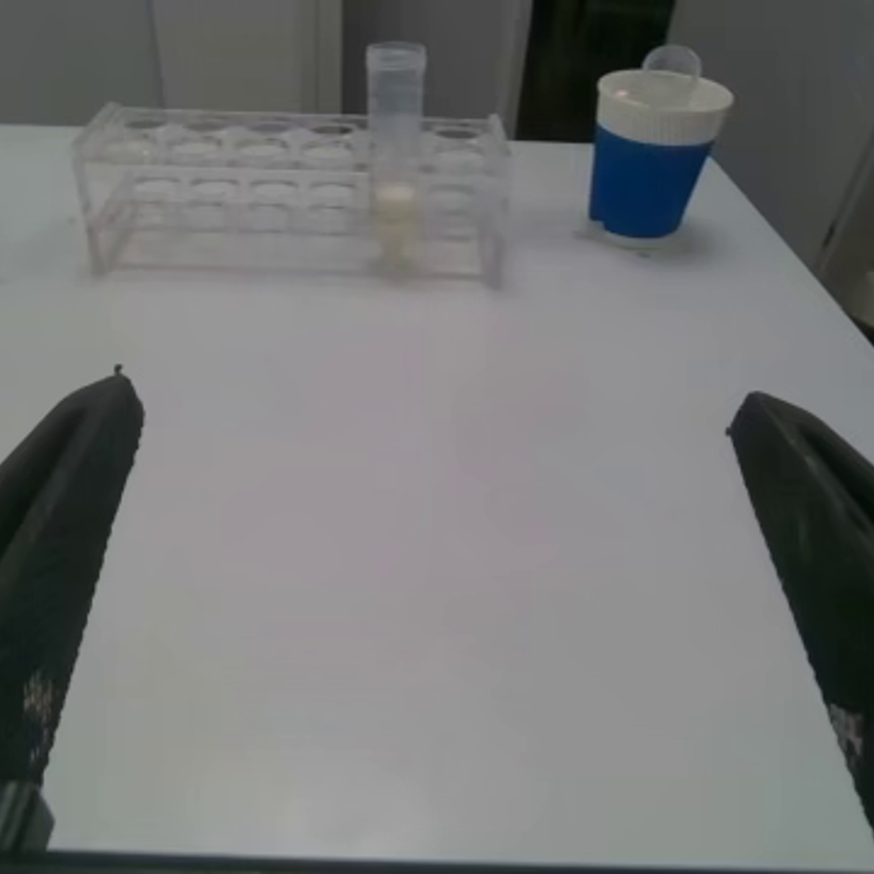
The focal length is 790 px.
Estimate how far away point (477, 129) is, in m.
0.470
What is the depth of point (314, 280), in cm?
45.6
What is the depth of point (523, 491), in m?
0.328
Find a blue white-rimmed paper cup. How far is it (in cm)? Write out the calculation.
Pixel: (654, 142)
Endpoints: (595, 155), (702, 162)
Span in pixels = sqrt((702 - 595)**2 + (162 - 155)**2) = 107 px
Physical span ~ 6.2 cm
Depth = focal length * physical span / span in pixels = 790 * 6.2 / 107 = 45.8 cm
